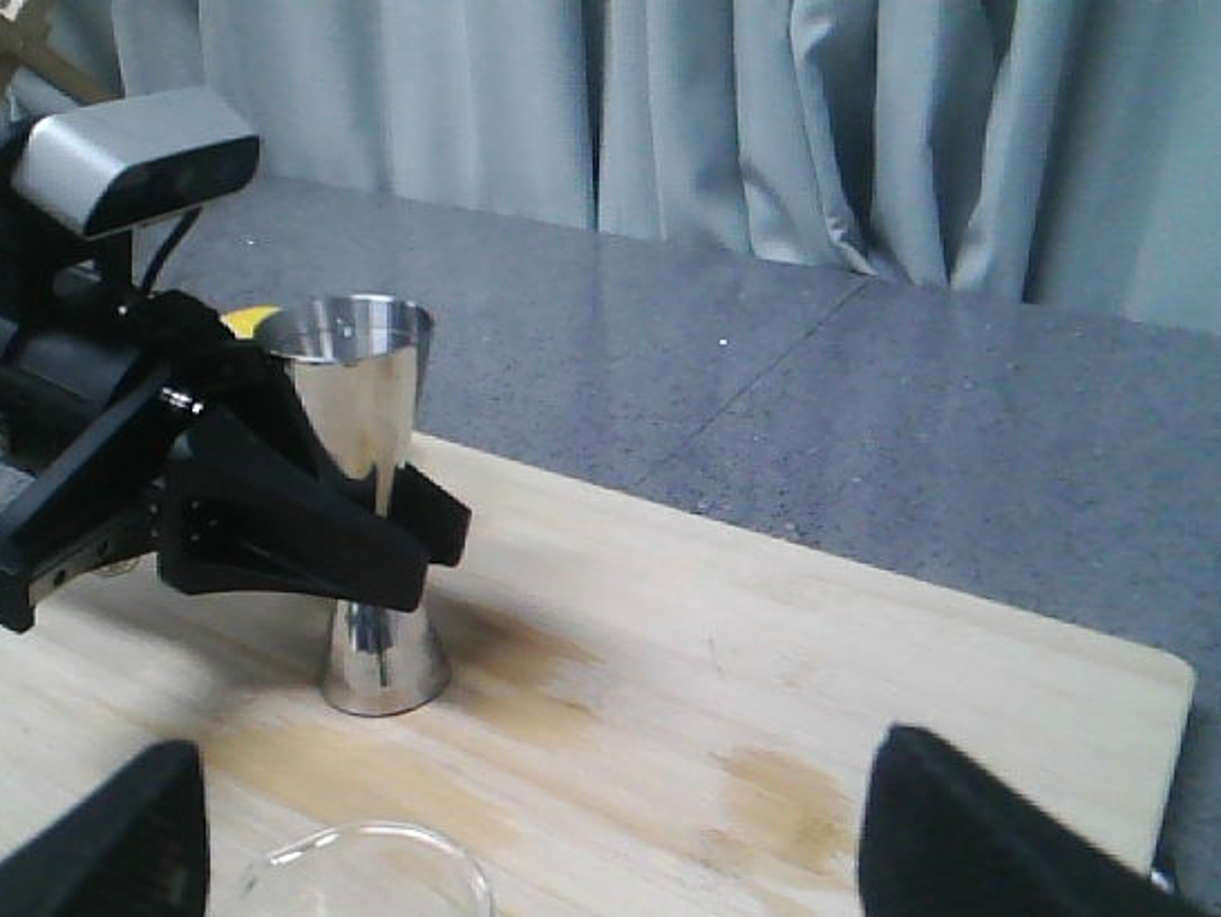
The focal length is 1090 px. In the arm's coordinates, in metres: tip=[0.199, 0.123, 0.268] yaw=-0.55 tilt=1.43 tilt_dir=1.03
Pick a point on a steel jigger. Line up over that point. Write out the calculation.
Steel jigger: pixel (356, 347)
Going straight down, the gripper lands: below the picture
Gap right in the picture ≈ -0.051 m
Gap up in the picture ≈ 0.195 m
Picture right, in the arm's axes = (cos(yaw), sin(yaw)) = (cos(-0.55), sin(-0.55)) = (0.853, -0.523)
Picture up, in the arm's axes = (-sin(yaw), cos(yaw)) = (0.523, 0.853)
Move = gap right * picture right + gap up * picture up = -0.051 * (0.853, -0.523) + 0.195 * (0.523, 0.853) = (0.058, 0.193) m
Target = tip + move = (0.199, 0.123) + (0.058, 0.193) = (0.257, 0.316) m
Length of the move = sqrt(0.058^2 + 0.193^2) = 0.202 m
Lined up before moving (within 0.02 m)? 0.202 >= 0.02, so no
